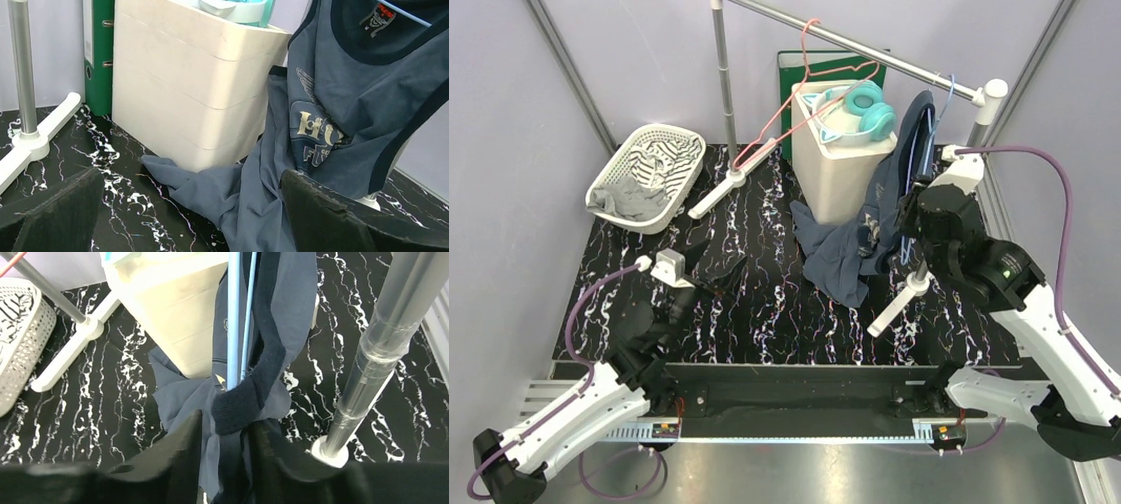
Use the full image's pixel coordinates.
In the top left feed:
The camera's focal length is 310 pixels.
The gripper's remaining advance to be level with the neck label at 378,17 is 29 cm.
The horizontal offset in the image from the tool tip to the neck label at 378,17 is 23 cm to the right.
